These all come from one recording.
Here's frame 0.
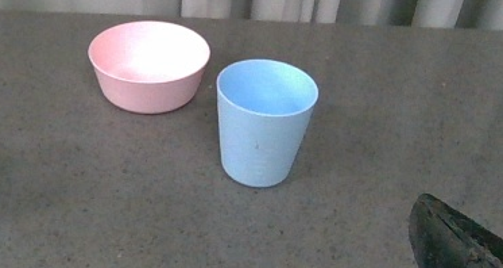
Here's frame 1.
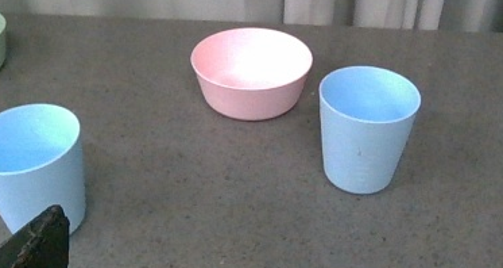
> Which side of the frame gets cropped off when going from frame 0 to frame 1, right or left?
right
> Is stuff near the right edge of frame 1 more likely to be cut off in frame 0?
no
